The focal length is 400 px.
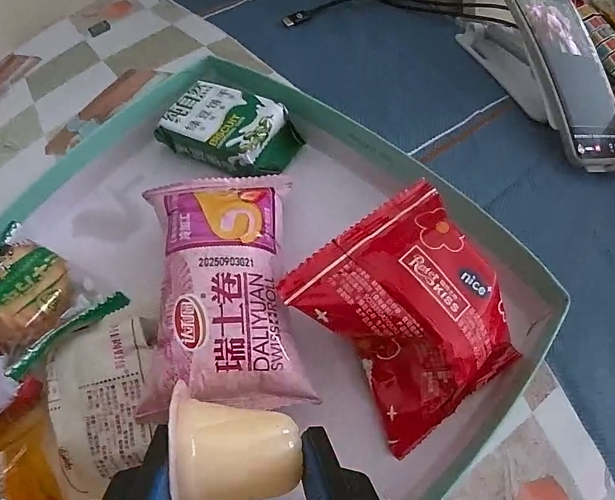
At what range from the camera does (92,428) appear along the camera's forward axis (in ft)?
0.41

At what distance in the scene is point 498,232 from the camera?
16.3 centimetres

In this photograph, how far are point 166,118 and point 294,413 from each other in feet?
0.53

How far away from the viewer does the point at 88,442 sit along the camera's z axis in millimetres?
123

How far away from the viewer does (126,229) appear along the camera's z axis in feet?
0.63

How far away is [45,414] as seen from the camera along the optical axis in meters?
0.13

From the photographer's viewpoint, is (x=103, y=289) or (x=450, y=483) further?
(x=103, y=289)

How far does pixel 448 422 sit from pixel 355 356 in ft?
0.16

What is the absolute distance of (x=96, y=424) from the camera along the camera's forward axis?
0.13 m

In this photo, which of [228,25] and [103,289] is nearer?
[103,289]

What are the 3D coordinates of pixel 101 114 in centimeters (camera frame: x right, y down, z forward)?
(-13.5, -10.0, 24.2)

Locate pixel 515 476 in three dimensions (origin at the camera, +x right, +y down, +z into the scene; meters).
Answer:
(0.096, 0.090, 0.139)

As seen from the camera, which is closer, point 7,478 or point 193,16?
point 7,478

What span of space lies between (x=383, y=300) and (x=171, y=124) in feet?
0.47

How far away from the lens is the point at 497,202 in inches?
8.15

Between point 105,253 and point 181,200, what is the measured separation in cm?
6.2

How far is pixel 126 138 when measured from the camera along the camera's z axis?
0.690 feet

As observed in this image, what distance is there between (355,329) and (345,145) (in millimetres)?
106

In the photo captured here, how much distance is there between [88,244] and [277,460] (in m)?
0.15

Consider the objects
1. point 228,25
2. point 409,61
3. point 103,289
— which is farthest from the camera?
point 228,25

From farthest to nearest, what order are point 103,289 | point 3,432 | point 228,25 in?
point 228,25, point 103,289, point 3,432

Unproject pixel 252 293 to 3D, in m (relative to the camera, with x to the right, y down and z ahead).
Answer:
(-0.019, 0.015, 0.136)

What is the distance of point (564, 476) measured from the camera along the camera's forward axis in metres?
0.14
